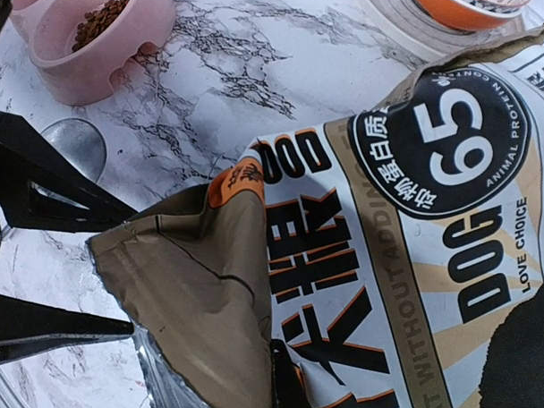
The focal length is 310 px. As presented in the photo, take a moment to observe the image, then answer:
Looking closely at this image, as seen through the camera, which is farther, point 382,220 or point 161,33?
point 161,33

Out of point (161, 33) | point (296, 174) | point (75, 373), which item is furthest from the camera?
point (161, 33)

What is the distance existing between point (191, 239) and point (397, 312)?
0.300 feet

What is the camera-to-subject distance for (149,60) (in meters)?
0.248

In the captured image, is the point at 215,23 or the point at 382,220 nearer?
the point at 382,220

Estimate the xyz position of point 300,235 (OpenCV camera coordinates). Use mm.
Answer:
(12, 14, 131)

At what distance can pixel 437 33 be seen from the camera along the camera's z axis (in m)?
0.219

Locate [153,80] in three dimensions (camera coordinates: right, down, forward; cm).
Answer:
(-10.4, -10.9, 24.4)

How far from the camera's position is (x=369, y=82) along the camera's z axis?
0.742ft

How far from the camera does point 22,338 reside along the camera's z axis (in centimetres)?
7.0

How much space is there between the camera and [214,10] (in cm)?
25.3

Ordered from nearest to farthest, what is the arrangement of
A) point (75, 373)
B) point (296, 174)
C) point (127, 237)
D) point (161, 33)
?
point (127, 237) → point (296, 174) → point (75, 373) → point (161, 33)

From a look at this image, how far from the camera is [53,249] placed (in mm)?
225

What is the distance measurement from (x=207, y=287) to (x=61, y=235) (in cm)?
22.0

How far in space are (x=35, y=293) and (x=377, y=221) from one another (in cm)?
29.0

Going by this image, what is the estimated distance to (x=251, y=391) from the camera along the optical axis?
0.064 metres

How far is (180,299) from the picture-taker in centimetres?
7.9

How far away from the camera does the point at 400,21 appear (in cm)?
22.4

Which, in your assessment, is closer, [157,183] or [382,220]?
[382,220]

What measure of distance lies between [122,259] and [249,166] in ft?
0.186

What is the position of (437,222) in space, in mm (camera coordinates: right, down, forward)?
(65, 7, 110)

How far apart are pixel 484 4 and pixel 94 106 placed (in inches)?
13.36

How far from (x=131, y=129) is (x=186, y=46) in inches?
3.59
